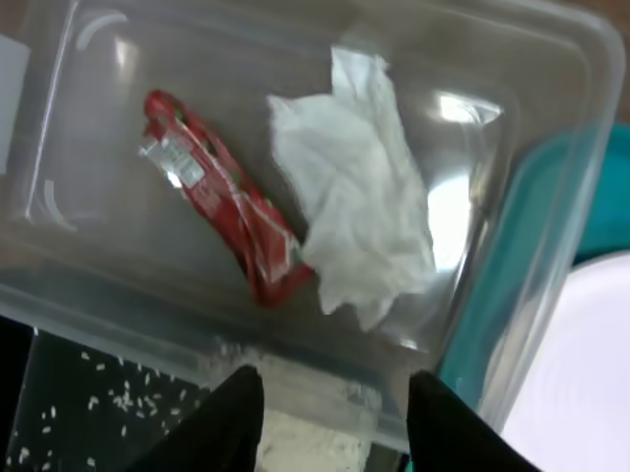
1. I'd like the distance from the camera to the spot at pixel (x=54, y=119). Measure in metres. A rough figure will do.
0.29 m
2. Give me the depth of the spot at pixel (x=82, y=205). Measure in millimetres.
297 mm
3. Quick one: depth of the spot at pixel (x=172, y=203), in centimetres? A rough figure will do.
29 cm
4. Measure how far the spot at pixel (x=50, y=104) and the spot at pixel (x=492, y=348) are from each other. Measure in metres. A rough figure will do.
0.33 m
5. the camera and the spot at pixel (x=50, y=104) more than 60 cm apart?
no
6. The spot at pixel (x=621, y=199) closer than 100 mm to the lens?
no
